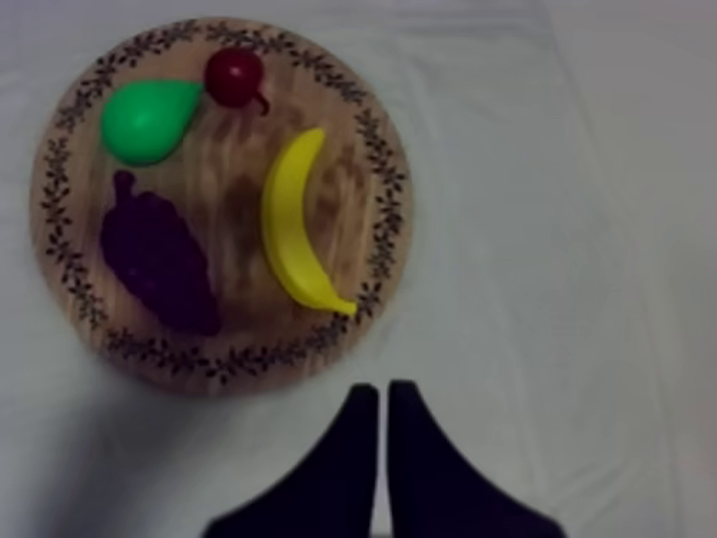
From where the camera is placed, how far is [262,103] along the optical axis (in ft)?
1.415

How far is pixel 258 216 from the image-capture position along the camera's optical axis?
0.422m

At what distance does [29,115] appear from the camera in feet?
1.223

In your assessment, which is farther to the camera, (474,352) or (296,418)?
(474,352)

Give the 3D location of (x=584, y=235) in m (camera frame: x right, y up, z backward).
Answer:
(0.225, 0.034, -0.524)

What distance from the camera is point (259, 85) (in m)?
0.406

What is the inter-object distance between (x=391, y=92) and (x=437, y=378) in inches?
9.89

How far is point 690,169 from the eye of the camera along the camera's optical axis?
0.468 meters

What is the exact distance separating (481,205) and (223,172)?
0.742 feet

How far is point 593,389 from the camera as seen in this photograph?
1.660ft

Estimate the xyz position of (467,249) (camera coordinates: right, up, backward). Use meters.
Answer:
(0.094, 0.017, -0.478)

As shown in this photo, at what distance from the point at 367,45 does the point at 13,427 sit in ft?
1.416

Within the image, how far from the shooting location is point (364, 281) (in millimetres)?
434

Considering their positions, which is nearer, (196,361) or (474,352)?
(196,361)

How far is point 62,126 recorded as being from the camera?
37.4 centimetres

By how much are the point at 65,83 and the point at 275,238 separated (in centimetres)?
21.9

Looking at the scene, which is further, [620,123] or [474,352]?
[620,123]

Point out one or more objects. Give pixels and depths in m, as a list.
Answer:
- banana (296,222): 0.398 m
- grapes (159,258): 0.356 m
- board (231,186): 0.418 m
